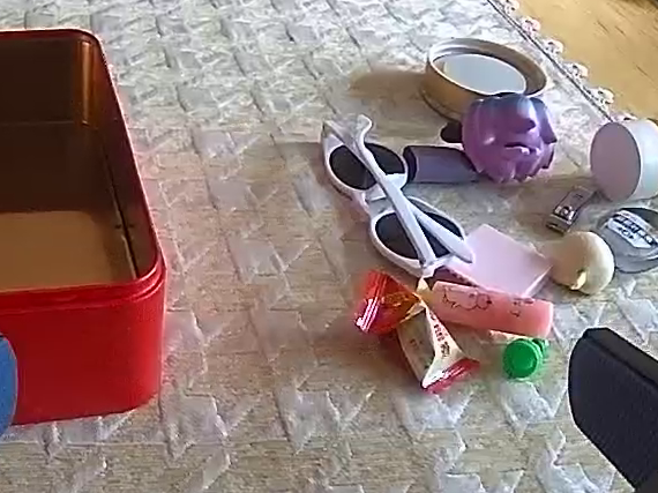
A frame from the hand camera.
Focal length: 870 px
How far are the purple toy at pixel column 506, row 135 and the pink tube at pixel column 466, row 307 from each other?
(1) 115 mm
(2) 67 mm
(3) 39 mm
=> (1) 115 mm
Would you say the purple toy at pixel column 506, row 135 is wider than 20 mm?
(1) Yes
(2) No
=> (1) Yes
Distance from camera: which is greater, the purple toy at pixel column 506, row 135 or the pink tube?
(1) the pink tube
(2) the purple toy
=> (2) the purple toy
